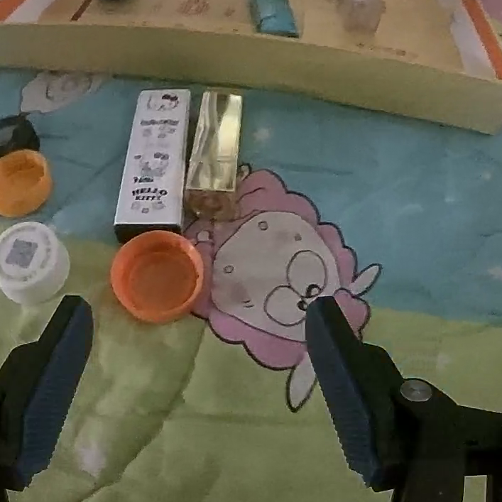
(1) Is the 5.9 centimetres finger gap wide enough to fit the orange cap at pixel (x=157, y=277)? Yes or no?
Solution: Yes.
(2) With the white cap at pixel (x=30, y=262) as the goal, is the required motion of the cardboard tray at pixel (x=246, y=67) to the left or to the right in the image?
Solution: Left.
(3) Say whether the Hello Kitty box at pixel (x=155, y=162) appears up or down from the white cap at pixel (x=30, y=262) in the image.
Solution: Up.
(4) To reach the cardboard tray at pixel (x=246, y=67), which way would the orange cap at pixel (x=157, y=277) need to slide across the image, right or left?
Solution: Right.
